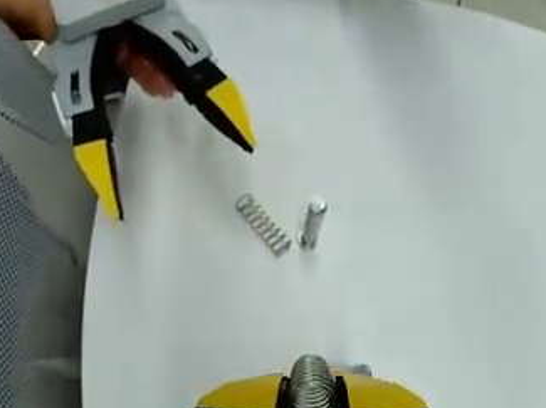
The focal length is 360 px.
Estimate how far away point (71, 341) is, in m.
0.281
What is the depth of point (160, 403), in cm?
20.8
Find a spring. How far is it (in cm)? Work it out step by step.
Pixel: (249, 210)
Edges: (239, 198), (285, 249)
Size in pixels = sqrt((285 - 239)**2 + (249 - 198)**2) = 69 px
True size ~ 5.5 cm
Distance from the camera = focal length * true size / size in pixels = 360 * 5.5 / 69 = 28.7 cm
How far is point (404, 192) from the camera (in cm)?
29.9
